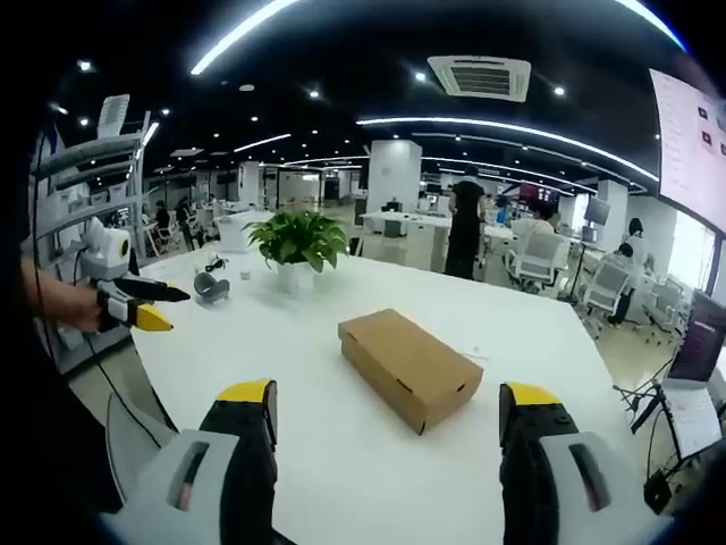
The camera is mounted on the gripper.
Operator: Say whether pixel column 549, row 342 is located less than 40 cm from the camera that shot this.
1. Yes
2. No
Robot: 2.
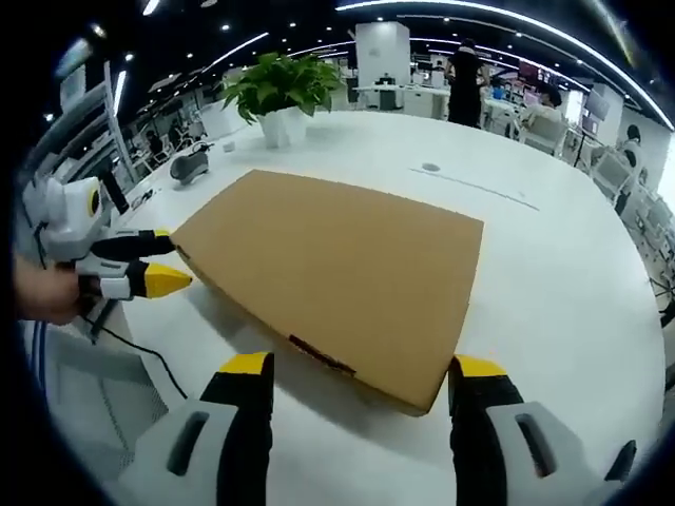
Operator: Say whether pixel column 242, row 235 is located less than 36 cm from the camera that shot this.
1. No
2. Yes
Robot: 2.
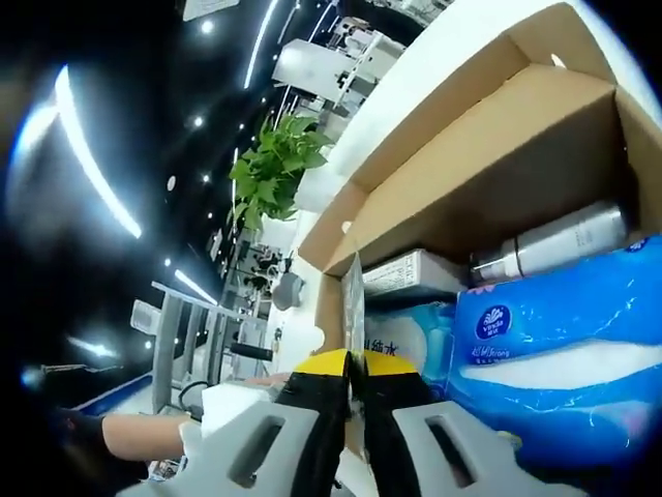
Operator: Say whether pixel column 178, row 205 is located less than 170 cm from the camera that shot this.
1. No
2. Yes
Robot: 1.
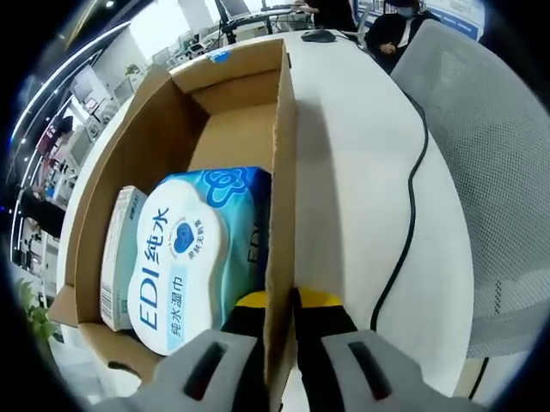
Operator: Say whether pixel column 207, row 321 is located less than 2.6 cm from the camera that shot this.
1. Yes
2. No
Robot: 2.
